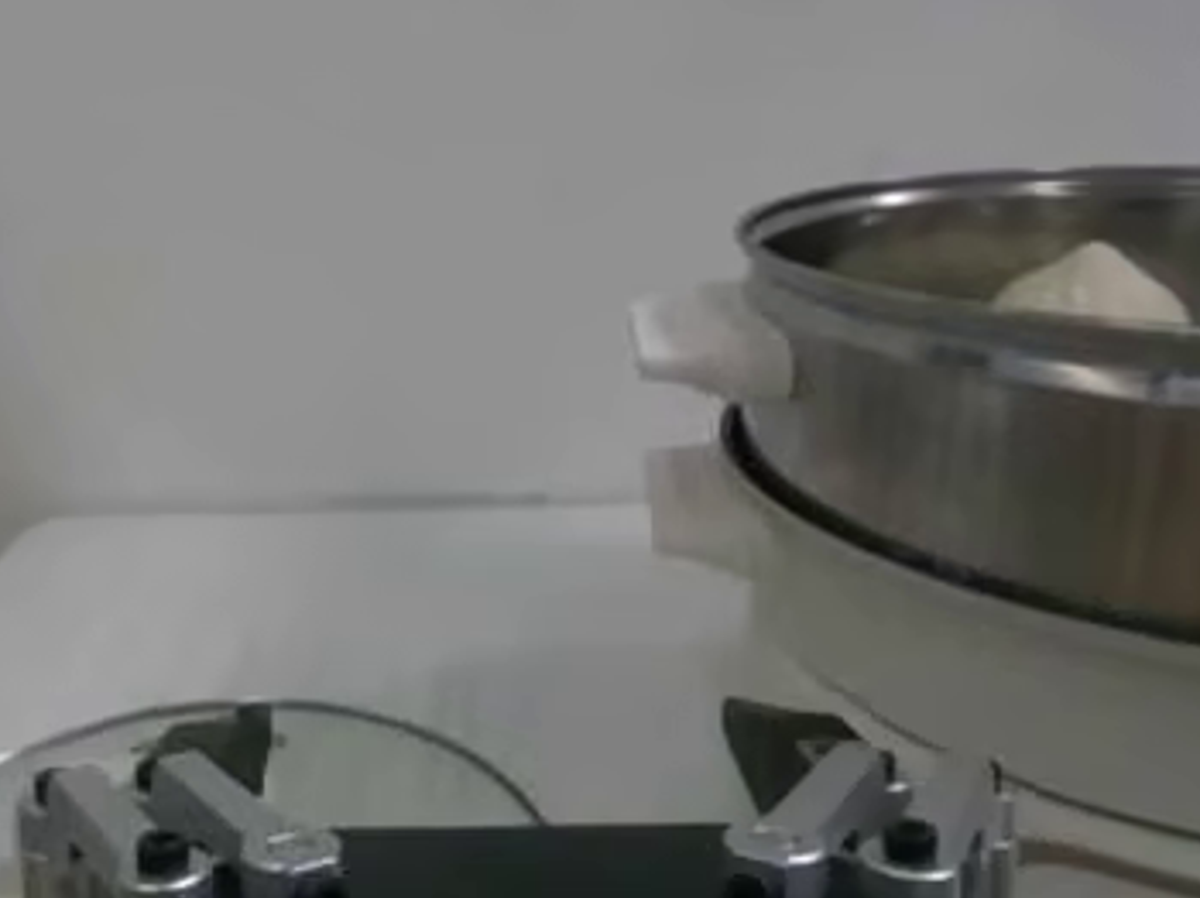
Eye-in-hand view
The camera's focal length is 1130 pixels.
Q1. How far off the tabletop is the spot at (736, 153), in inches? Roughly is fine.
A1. 8

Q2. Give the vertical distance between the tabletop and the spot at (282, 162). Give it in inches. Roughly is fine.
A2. 9

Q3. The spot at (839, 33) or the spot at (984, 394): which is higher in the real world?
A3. spot at (839, 33)

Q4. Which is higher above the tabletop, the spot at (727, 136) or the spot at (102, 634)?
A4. spot at (727, 136)

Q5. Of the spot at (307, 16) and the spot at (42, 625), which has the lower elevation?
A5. spot at (42, 625)

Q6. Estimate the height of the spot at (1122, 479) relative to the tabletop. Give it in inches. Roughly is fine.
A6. 7

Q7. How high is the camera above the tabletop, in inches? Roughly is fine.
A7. 11

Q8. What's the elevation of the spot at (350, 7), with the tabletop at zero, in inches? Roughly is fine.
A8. 12

